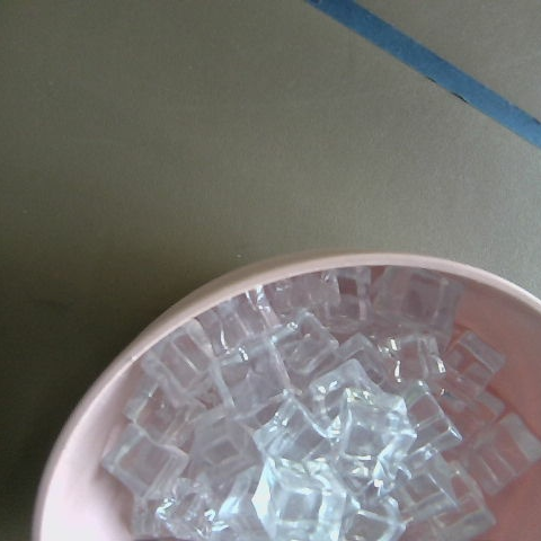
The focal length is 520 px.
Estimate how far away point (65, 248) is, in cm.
23.1
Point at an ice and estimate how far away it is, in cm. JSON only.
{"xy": [505, 450], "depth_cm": 21.8}
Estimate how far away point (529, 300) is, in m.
0.155
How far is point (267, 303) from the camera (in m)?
0.193
